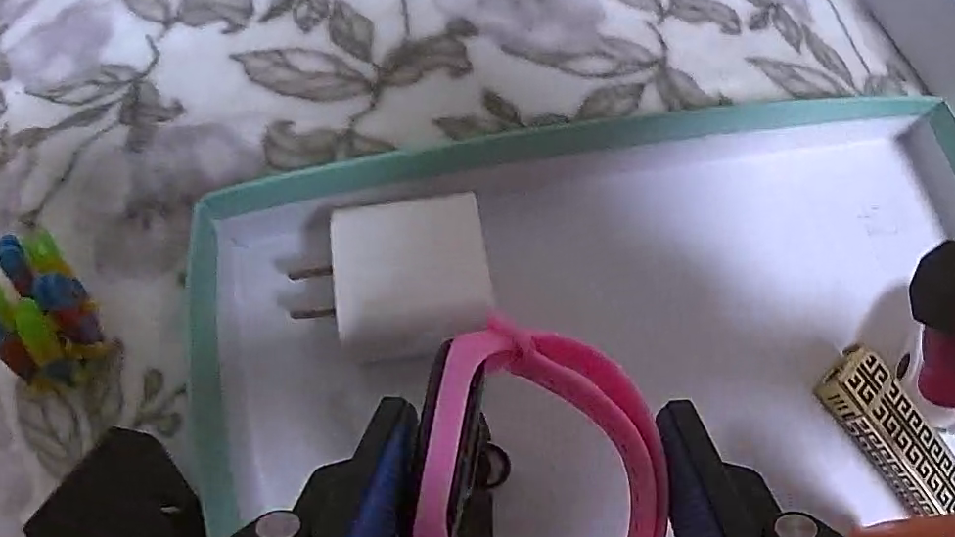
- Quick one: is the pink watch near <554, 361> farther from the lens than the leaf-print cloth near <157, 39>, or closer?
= closer
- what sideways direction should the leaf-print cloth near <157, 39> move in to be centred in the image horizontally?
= right
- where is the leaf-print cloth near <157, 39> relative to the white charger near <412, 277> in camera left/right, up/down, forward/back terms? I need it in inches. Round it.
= left by 5; up by 4; forward by 2
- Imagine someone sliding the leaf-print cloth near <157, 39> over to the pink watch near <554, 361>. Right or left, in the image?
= right
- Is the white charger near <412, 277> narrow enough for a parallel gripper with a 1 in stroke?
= No
